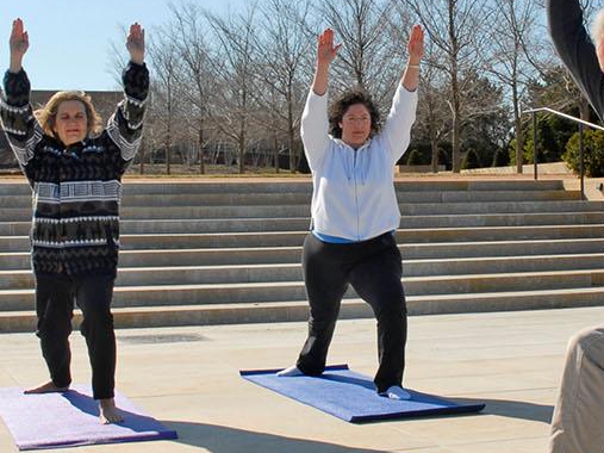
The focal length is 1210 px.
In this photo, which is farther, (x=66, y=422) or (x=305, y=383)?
(x=305, y=383)

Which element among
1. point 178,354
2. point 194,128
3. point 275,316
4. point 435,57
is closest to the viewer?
point 178,354

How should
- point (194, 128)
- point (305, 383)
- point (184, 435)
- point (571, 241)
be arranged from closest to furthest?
point (184, 435)
point (305, 383)
point (571, 241)
point (194, 128)

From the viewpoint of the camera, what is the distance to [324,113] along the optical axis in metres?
6.88

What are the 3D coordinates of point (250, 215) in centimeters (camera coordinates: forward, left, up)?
(1474, 62, 14)

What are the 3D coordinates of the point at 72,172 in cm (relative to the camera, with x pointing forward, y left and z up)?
(630, 118, 28)

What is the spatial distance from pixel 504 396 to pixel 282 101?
85.0ft

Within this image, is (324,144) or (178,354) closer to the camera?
(324,144)

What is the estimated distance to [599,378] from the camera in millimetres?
3459

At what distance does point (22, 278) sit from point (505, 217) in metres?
6.28

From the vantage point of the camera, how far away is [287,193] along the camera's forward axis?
50.6 ft

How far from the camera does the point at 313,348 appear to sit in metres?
7.58

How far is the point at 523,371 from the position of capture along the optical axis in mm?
7911

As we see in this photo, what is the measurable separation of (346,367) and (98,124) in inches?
95.1

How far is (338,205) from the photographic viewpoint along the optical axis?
268 inches

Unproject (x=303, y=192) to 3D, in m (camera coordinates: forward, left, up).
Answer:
(15.42, -0.02, 0.44)

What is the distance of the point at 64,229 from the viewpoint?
6274 millimetres

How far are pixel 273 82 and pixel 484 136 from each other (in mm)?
9767

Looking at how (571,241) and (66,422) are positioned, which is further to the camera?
(571,241)

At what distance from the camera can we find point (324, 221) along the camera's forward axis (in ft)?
22.5

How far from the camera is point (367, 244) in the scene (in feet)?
22.6

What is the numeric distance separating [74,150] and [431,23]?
828 inches

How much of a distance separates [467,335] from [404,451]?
4651 mm
